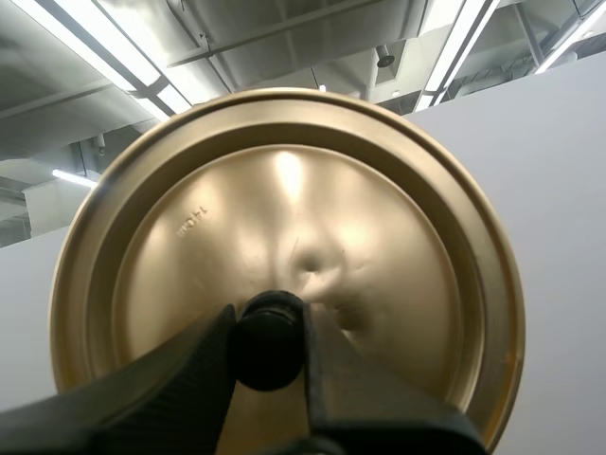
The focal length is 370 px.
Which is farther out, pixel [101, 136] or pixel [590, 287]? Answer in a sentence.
Comparing how far pixel [101, 136] and pixel [590, 287] are from the camera, the farther is pixel [101, 136].
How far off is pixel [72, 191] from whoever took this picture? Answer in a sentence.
By my estimate, pixel [72, 191] is 362 centimetres from the camera.
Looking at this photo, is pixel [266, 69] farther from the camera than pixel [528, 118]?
yes
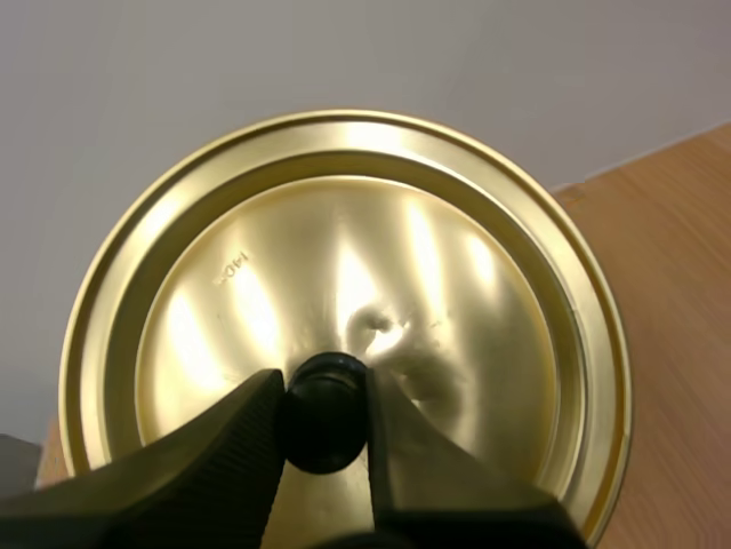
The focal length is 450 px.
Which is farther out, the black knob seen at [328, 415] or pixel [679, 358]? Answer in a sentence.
Comparing how far the black knob seen at [328, 415] and pixel [679, 358] are from the camera, the farther is pixel [679, 358].
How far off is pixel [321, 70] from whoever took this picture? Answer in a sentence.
By my estimate, pixel [321, 70] is 31 centimetres from the camera.
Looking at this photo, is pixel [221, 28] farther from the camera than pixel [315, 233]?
yes
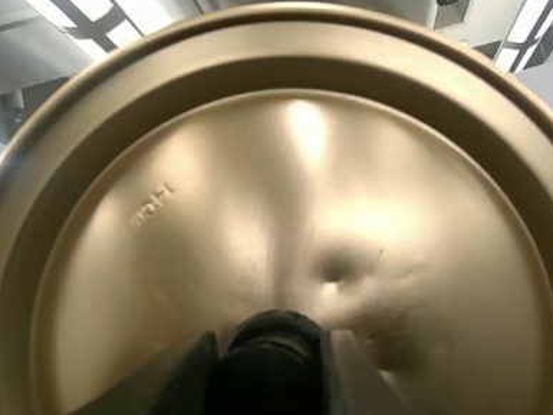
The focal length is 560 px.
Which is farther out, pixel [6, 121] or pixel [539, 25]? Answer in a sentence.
Comparing how far pixel [6, 121] and pixel [539, 25] are from the camera, the farther is pixel [6, 121].
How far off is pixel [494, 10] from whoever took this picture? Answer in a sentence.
By my estimate, pixel [494, 10] is 294 centimetres from the camera.
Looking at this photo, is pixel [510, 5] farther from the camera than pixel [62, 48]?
yes
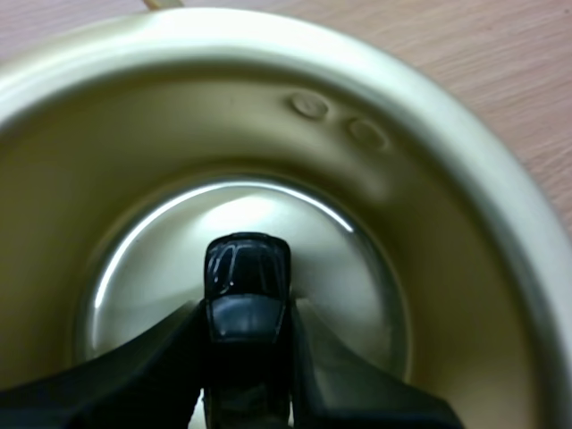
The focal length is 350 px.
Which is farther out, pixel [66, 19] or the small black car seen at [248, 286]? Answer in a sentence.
Comparing how far pixel [66, 19] and the small black car seen at [248, 286] are from the camera, the farther is pixel [66, 19].
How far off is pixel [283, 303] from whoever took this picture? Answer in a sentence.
By my estimate, pixel [283, 303] is 11 centimetres from the camera.
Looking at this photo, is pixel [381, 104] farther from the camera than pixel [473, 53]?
no
